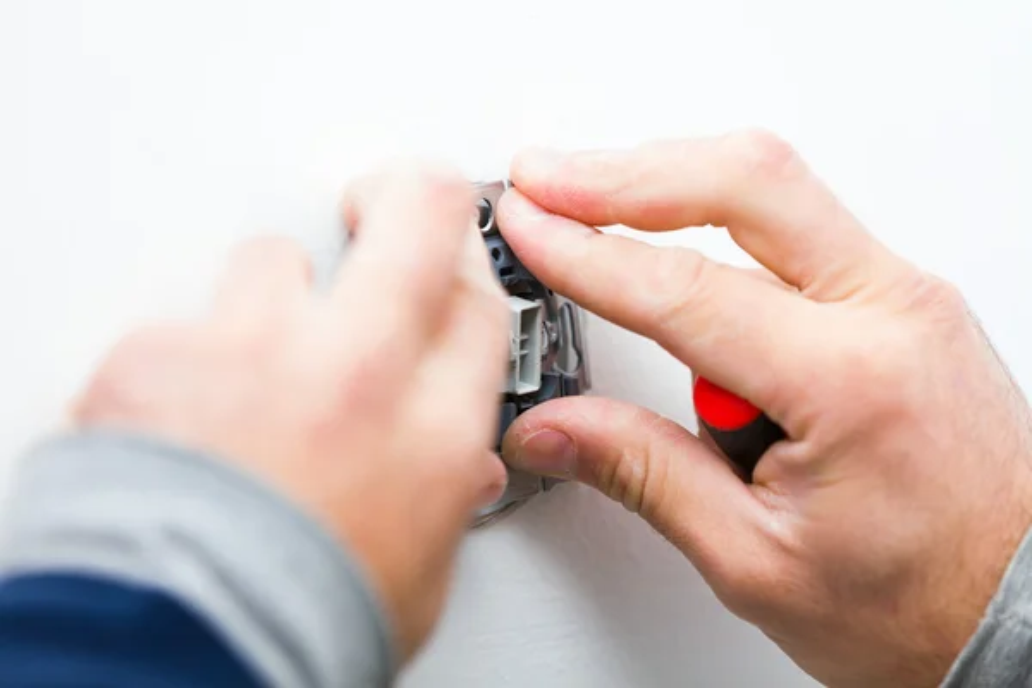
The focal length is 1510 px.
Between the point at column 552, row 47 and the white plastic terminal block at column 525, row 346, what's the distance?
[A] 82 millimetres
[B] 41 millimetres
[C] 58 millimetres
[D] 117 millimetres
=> A
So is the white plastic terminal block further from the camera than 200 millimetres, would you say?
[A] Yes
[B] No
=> A
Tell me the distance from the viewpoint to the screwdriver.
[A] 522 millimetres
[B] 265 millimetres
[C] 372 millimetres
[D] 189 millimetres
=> C
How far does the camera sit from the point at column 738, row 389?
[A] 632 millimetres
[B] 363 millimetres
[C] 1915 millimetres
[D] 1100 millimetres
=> B
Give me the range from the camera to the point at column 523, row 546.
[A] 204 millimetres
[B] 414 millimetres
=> B
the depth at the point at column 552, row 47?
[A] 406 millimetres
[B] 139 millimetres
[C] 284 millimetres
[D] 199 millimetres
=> A
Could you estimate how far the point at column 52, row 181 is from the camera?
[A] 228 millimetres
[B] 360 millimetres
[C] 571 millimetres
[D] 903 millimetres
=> B
